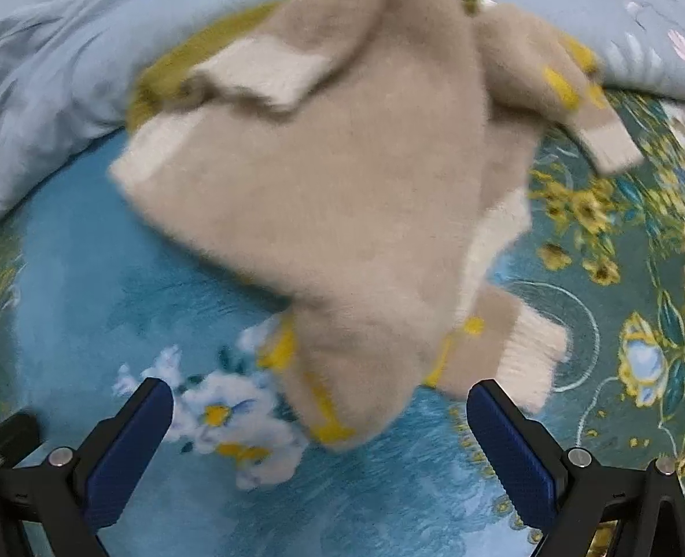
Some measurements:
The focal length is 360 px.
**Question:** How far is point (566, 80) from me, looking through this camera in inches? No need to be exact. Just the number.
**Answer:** 9

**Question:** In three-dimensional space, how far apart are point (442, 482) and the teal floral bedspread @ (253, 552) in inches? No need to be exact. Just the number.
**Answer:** 7

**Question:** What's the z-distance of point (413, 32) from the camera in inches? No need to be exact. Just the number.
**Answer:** 9

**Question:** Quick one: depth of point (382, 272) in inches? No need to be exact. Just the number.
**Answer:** 8

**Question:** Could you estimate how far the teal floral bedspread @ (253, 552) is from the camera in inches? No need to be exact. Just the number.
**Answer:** 9

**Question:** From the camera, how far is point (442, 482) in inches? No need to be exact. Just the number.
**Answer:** 9

